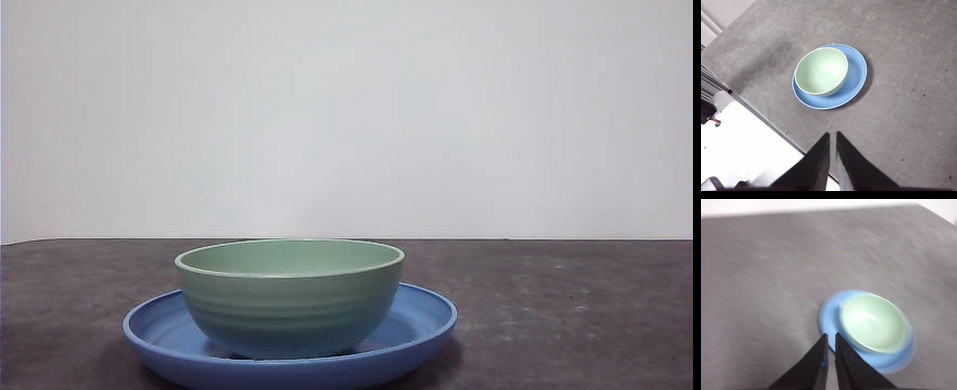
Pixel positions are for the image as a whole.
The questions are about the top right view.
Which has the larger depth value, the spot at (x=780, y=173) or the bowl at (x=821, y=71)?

The bowl at (x=821, y=71) is farther.

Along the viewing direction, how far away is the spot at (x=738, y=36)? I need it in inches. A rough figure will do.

That's 27 in.

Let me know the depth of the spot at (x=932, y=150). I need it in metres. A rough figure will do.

The spot at (x=932, y=150) sits about 0.34 m away.

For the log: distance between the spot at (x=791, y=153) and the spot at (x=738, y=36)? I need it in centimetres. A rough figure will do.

51 cm

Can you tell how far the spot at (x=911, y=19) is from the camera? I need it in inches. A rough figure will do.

It's about 20 in away.

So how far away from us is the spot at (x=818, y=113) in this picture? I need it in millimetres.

Its depth is about 446 mm.

